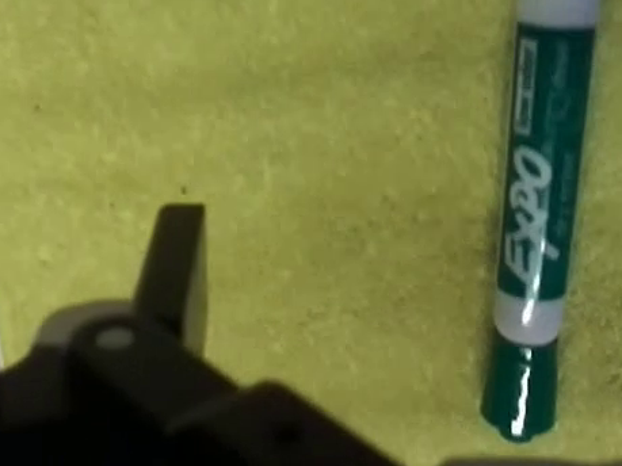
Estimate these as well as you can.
[request] Can you estimate how wide the green cap actually is?
[A] 2 centimetres [B] 4 centimetres
[reply] A
[request] Checking: how far is the green cap from my camera right now?
[A] 16 centimetres [B] 10 centimetres [C] 25 centimetres [D] 6 centimetres
[reply] C
